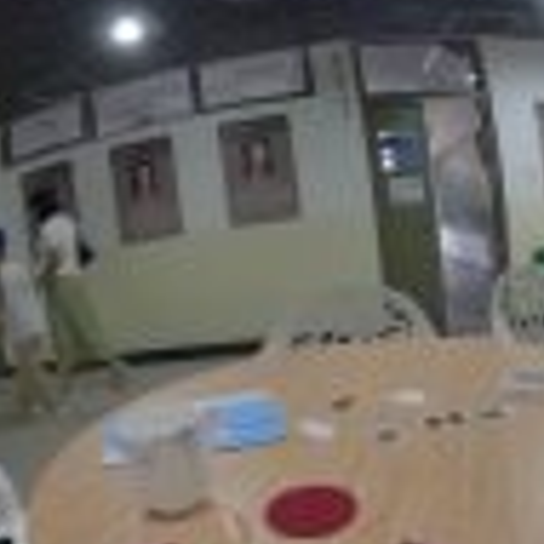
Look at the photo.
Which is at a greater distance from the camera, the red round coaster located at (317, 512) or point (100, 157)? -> Point (100, 157)
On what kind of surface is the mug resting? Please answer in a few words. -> A light wooden tabletop
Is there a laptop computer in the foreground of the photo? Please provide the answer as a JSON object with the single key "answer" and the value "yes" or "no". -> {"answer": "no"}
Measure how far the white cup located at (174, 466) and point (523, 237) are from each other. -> 14.5 feet
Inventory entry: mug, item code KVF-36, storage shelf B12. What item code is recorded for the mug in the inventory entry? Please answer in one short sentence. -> The item code recorded for the mug is KVF-36.
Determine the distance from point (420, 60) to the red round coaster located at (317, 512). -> 14.4 feet
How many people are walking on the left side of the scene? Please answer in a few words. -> Two people
